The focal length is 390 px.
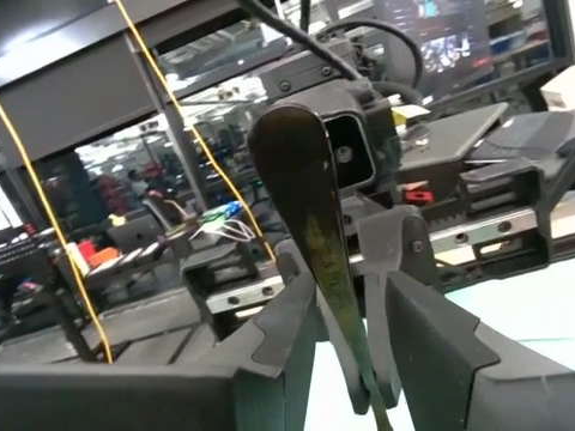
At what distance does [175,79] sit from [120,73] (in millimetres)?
430

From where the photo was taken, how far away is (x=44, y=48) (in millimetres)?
3210

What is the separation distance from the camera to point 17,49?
10.572ft

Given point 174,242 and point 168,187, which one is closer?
point 174,242

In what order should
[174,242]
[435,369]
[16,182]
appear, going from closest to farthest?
[435,369] < [174,242] < [16,182]

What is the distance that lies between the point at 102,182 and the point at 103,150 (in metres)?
0.297

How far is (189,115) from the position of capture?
3466mm

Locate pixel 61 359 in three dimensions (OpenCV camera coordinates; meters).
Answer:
(-1.822, 1.169, 3.228)

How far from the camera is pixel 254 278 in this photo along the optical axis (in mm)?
205

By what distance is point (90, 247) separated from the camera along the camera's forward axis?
2.609 meters

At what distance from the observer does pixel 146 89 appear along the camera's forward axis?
130.04 inches

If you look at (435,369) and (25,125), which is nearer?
(435,369)

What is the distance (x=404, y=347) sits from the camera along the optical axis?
87 millimetres

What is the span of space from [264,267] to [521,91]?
3.686 meters

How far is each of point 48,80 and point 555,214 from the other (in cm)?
375.3

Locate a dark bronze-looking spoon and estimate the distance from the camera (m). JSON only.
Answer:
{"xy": [309, 180], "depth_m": 0.086}

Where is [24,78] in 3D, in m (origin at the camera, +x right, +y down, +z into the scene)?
(-2.147, -1.123, 3.310)

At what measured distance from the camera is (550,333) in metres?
0.460
